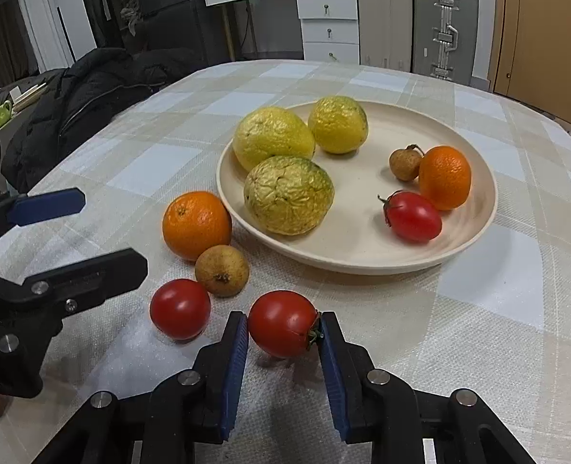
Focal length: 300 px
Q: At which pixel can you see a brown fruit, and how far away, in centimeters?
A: (222, 271), 14.8 centimetres
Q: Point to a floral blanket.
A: Not in the image.
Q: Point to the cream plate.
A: (475, 235)
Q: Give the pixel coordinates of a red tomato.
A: (180, 310)
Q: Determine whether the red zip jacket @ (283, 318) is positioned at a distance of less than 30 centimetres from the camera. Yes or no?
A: No red zip jacket in this image.
